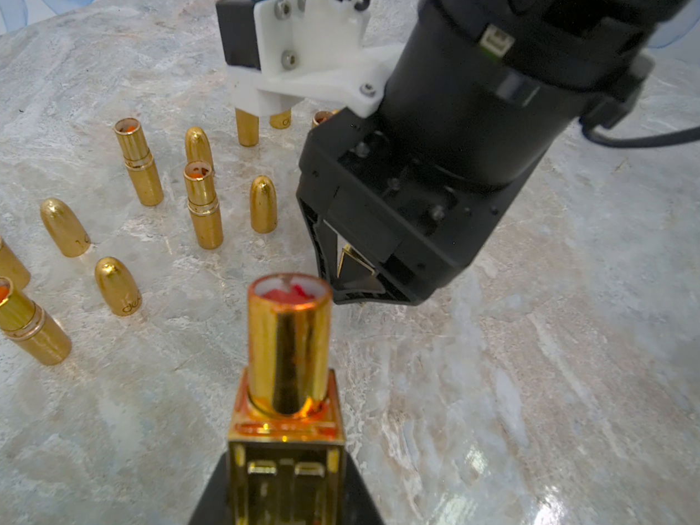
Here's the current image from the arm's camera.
Prompt: I want to know how far the point at (x=24, y=389) is from the camera. [m]
Response: About 0.175m from the camera.

Prompt: depth from camera for the square gold lipstick seen at (x=288, y=353)
[m]
Response: The depth is 0.066m.

Prompt: From the camera's point of view, is the point at (x=4, y=164) or the point at (x=125, y=450) farther away?
Response: I think the point at (x=4, y=164).

Prompt: The point at (x=210, y=1) vs the point at (x=42, y=183): is the first one nearer the camera? Return a boolean.
Response: false

Prompt: How far is the point at (x=572, y=47) from me, looking through this camera? [m]
Response: Maybe 0.104m.

Prompt: How much distance lies between the square gold lipstick seen at (x=288, y=353) and the point at (x=4, y=164), point to point? [m]
Response: That's roughly 0.339m.

